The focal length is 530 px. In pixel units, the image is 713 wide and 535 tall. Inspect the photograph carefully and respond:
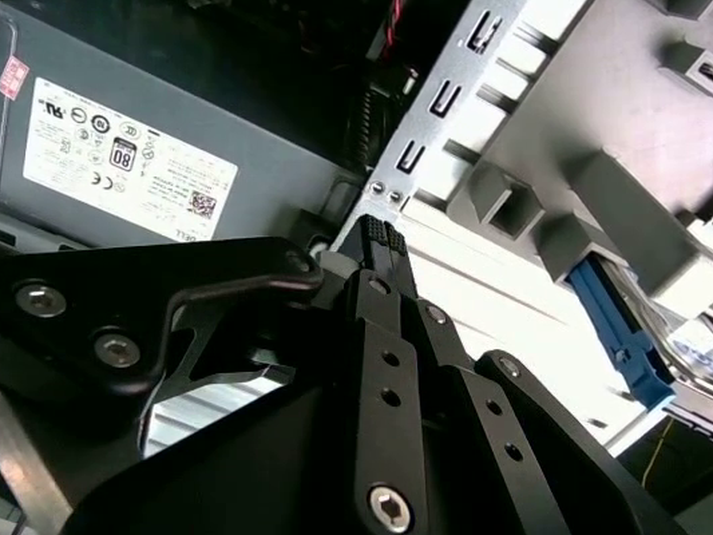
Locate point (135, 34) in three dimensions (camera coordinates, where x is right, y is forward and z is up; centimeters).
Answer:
(-8.8, 21.1, 9.3)

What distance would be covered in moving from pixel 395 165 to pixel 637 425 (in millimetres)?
433

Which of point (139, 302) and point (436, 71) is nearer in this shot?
point (139, 302)

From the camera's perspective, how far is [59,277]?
0.257 feet

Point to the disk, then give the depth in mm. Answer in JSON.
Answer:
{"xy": [621, 339], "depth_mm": 290}

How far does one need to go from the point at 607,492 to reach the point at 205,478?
67 mm

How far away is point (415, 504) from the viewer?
0.065 meters

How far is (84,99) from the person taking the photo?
191mm

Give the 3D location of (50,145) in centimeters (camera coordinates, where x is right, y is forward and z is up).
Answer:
(-11.7, 20.0, 4.7)

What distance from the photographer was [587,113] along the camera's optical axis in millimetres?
340

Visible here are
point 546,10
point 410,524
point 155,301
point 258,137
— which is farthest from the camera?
point 546,10

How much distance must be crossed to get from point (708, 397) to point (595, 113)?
7.15 inches

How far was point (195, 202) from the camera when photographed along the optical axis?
21.1cm

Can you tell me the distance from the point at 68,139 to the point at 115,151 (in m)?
0.018

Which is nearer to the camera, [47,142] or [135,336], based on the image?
[135,336]

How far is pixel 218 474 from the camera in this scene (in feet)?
0.216

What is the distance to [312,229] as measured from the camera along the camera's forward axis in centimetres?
20.5

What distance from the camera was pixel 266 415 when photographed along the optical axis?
79mm
